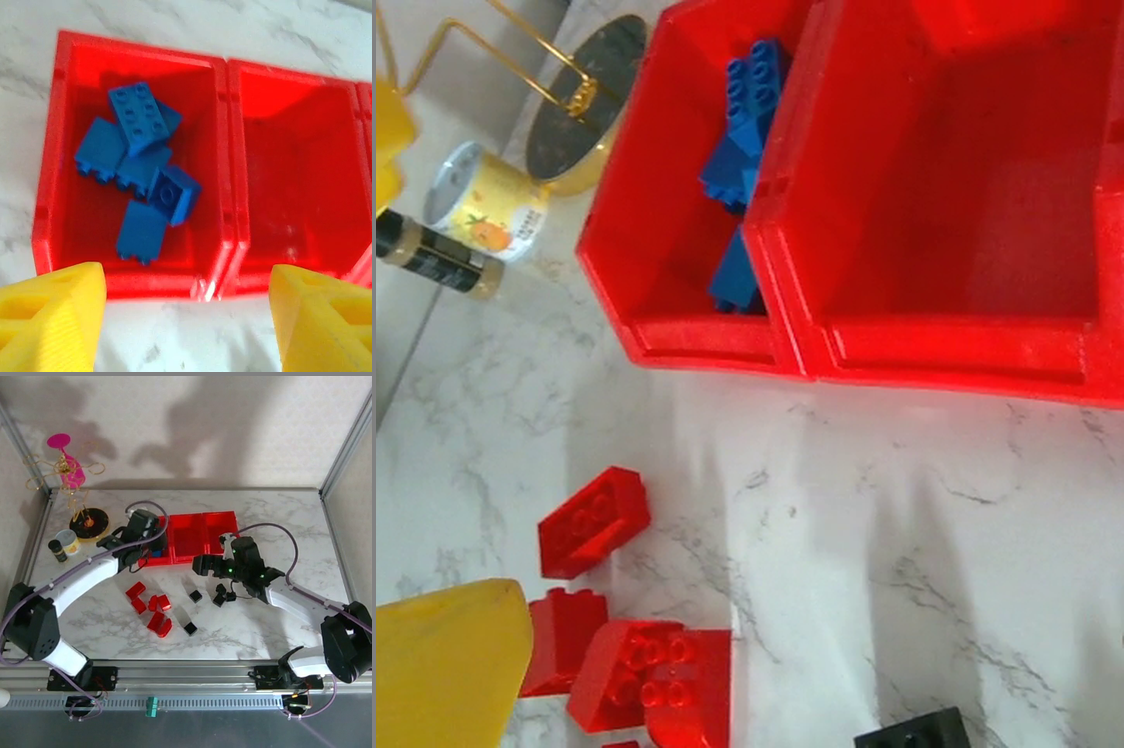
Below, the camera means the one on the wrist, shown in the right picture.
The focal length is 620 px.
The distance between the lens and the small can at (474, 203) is 459 millimetres.
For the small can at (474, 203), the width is 95 millimetres.
